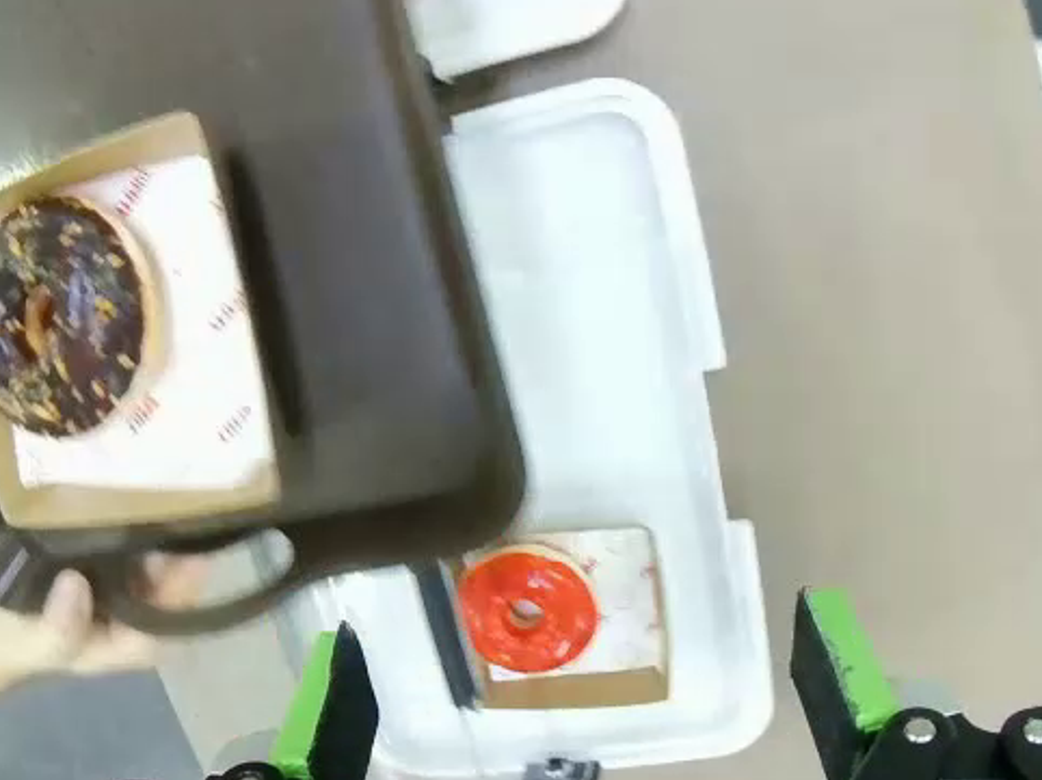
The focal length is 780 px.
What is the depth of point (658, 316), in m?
0.472
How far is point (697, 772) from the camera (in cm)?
54.8
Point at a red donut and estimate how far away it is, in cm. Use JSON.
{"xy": [526, 603], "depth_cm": 48.8}
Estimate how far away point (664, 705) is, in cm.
53.3
